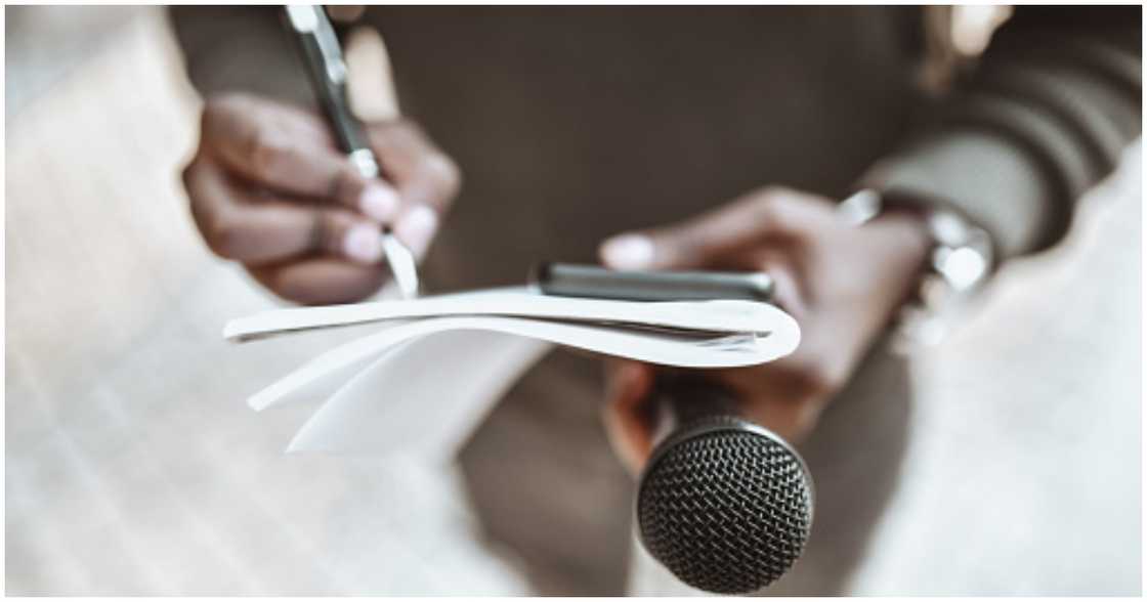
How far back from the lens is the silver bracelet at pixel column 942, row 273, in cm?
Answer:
61.3
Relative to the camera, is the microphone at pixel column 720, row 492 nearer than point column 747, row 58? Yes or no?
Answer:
Yes
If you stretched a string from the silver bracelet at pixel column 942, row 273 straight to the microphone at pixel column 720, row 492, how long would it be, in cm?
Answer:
24.3
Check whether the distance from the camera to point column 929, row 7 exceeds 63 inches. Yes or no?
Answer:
No
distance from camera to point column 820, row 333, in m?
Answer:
0.554
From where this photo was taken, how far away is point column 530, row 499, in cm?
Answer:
82.1
